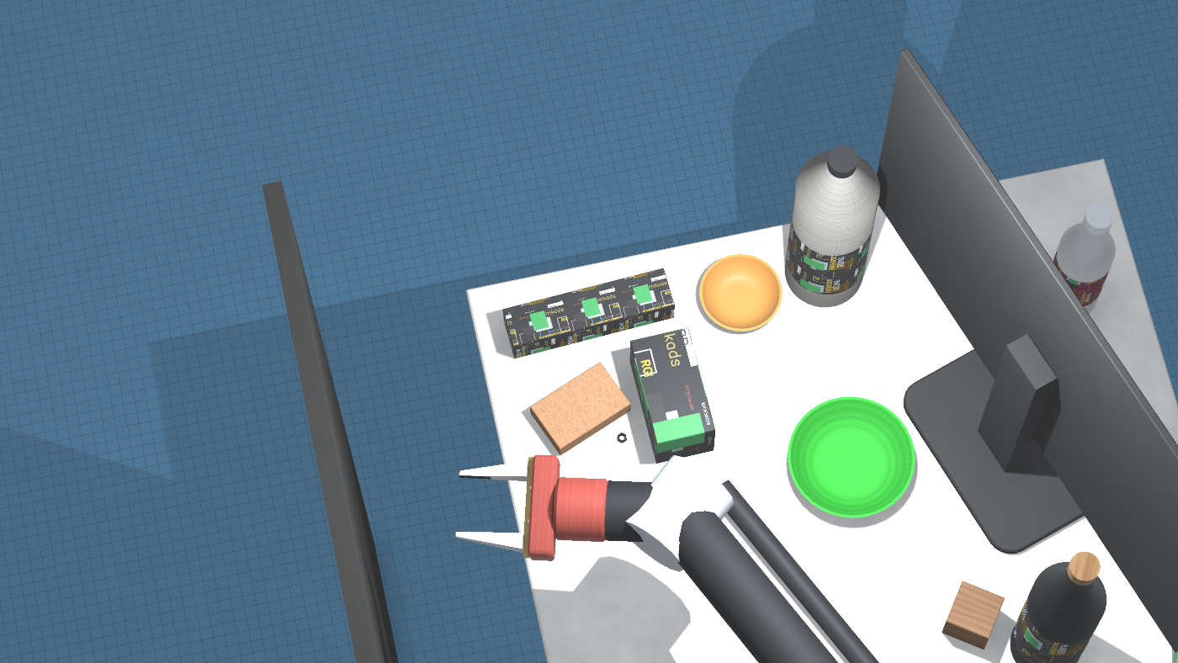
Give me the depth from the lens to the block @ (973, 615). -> 3.30 m
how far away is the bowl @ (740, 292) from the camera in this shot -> 3.47 m
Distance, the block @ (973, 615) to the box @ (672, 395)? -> 0.40 m
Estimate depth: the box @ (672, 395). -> 3.36 m
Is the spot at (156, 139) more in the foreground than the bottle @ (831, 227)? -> No
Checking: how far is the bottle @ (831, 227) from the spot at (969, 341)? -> 0.22 m
